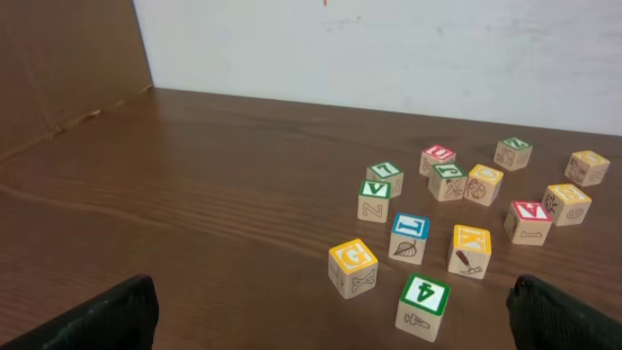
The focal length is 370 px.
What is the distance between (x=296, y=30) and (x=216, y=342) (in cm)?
48.6

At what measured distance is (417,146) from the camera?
0.506m

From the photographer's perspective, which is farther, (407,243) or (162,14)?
(162,14)

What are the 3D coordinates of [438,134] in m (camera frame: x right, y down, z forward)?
(0.191, -0.061, 0.535)

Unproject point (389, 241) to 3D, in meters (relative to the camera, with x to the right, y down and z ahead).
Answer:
(0.075, 0.063, 0.348)

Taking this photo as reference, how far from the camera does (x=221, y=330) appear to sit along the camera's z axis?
0.276 meters

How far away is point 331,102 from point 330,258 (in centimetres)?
39.6

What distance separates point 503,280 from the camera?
0.304 meters

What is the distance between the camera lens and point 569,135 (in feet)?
1.725

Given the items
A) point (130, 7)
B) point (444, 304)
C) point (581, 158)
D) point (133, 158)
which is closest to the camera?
point (444, 304)

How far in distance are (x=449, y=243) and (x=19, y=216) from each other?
0.440 m

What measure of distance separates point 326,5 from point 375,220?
1.200 ft

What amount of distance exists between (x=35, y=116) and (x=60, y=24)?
5.49 inches

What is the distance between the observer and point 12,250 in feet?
1.164

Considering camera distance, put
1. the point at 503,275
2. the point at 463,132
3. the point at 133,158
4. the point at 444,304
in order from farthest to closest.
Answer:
the point at 463,132 → the point at 133,158 → the point at 503,275 → the point at 444,304

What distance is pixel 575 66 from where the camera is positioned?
1.626 feet

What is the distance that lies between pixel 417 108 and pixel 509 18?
0.184m

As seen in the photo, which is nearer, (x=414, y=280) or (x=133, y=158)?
(x=414, y=280)

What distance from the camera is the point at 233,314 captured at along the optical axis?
287 mm

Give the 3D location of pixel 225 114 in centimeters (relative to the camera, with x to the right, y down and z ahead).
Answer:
(-14.1, -10.2, 61.6)

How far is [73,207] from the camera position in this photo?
0.408 m

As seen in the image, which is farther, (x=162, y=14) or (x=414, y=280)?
(x=162, y=14)

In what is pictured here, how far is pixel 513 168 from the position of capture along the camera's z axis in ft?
1.457
